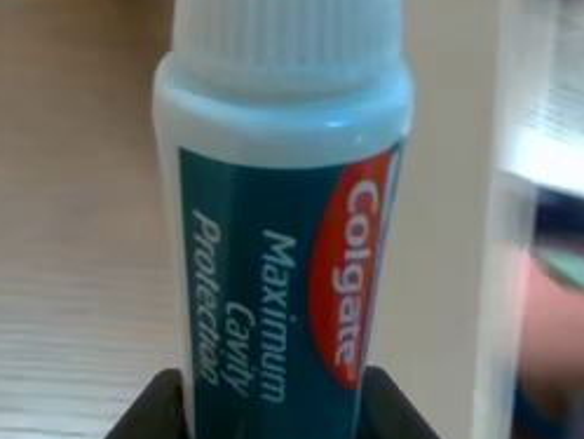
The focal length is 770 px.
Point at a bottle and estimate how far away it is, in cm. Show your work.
Pixel: (282, 78)
Opposite edges: (165, 184), (392, 184)
Apparent size = 392 - 165 = 227 px
True size ≈ 1.9 cm
Distance = focal length × true size / apparent size = 770 × 1.9 / 227 = 6.4 cm
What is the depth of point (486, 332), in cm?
20.0
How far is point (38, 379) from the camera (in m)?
0.26
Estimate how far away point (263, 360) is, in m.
0.07
